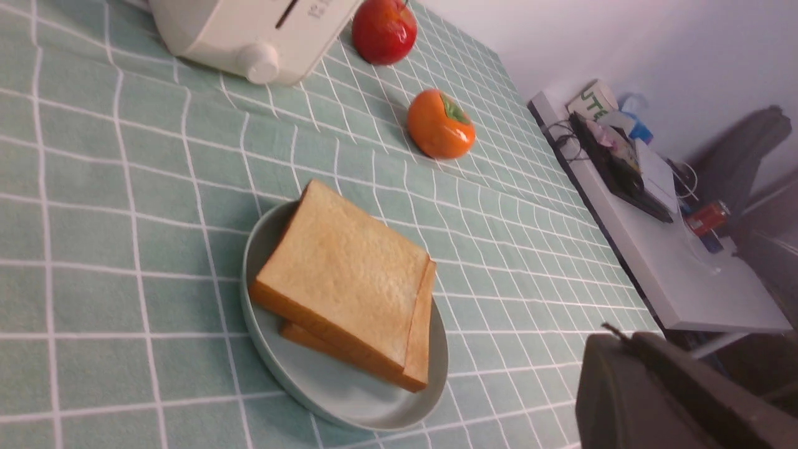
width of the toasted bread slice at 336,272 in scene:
11.1 cm
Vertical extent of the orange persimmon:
5.7 cm
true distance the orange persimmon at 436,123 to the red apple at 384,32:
13.4 cm
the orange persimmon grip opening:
8.8 cm
